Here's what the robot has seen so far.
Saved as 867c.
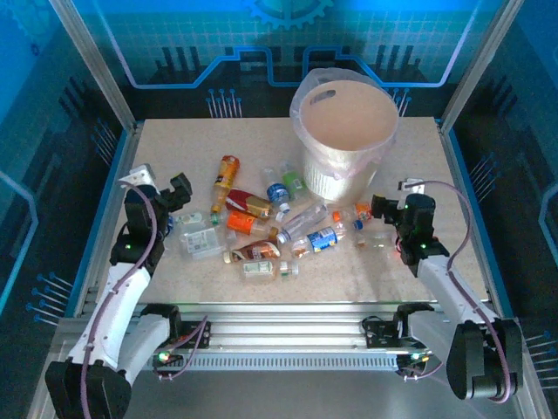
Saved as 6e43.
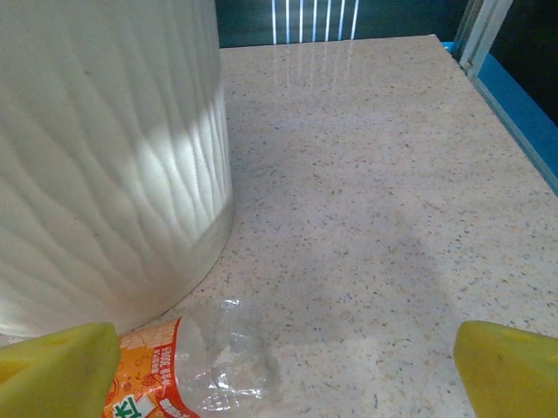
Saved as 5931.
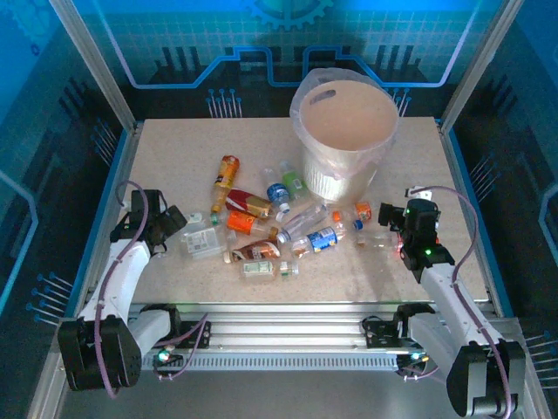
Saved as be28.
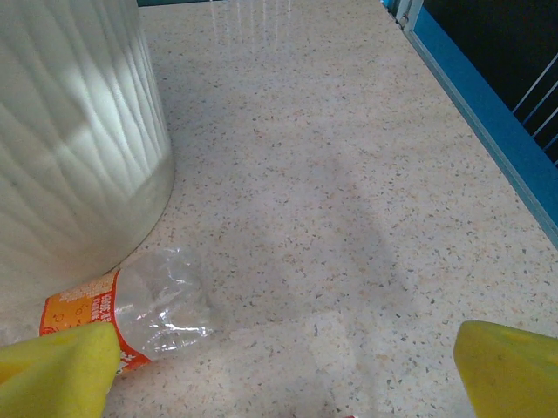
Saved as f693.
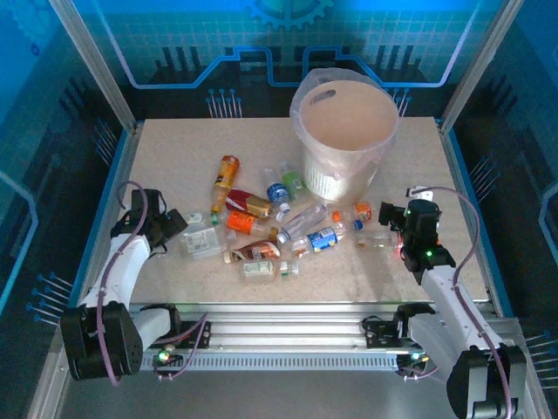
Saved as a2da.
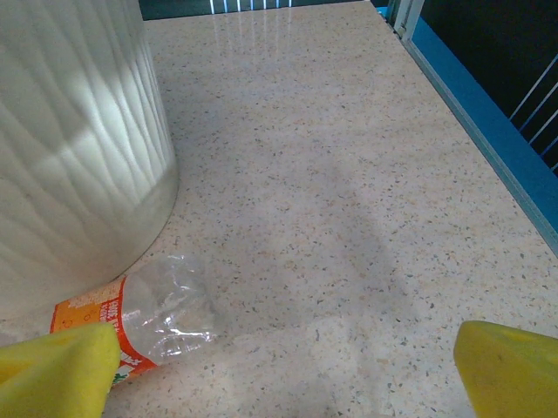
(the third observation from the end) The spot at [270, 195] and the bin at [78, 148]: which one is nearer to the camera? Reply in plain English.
The bin at [78, 148] is the nearer one.
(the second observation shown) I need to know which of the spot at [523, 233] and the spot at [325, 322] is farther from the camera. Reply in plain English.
The more distant is the spot at [523, 233].
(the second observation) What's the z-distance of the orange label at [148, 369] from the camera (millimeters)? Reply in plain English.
The orange label at [148, 369] sits about 171 mm away.
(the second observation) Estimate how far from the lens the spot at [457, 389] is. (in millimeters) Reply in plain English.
Around 211 mm.
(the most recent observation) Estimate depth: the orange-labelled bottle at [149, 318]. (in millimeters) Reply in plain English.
183 mm from the camera.
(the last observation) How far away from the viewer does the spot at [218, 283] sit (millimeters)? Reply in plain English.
It's about 252 mm away.
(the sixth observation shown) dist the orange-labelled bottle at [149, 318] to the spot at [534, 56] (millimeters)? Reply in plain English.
I get 410 mm.
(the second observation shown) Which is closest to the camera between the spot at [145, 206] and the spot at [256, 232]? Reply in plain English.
The spot at [145, 206] is closest.
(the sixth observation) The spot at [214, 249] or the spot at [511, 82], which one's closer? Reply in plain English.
I'd say the spot at [214, 249].
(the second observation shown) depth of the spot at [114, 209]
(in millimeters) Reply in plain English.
Approximately 149 mm.
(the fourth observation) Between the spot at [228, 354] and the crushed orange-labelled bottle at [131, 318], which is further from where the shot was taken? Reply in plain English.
the spot at [228, 354]
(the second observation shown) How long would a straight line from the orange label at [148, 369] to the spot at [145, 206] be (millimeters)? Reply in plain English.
I'd say 83 mm.
